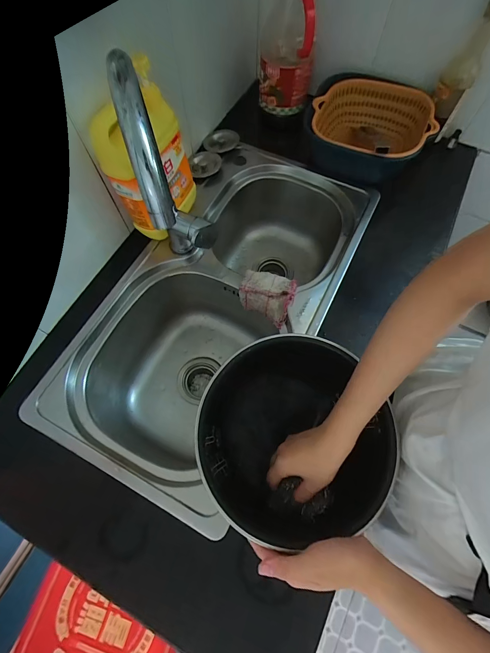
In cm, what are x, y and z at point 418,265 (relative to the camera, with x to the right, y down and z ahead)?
(33.1, -11.7, 58.2)

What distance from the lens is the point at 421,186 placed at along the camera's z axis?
0.712 meters

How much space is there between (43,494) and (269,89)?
85.8cm

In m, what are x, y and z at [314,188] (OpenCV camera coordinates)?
(0.155, -0.308, 0.681)

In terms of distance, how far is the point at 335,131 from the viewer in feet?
2.317

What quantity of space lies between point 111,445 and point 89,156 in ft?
1.496

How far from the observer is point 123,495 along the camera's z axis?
0.441 meters

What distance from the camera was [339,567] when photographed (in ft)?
0.941

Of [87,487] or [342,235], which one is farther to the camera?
[342,235]

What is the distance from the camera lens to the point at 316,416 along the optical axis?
18.45 inches

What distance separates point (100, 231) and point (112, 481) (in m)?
0.415

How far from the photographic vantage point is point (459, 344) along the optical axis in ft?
1.363

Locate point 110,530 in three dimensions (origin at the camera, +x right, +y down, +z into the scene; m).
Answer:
(-0.190, 0.287, 0.430)

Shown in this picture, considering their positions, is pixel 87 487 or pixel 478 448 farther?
pixel 87 487

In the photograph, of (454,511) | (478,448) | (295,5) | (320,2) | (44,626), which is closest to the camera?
(478,448)

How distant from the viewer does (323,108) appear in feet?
2.148

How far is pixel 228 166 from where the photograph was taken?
0.688m

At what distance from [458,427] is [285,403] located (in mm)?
233

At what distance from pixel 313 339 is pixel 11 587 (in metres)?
1.411

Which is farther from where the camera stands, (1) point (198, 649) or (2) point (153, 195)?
(1) point (198, 649)

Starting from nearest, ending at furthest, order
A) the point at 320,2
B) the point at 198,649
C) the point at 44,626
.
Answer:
the point at 198,649 < the point at 320,2 < the point at 44,626

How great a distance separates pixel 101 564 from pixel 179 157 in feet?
2.048

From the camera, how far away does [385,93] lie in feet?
2.145
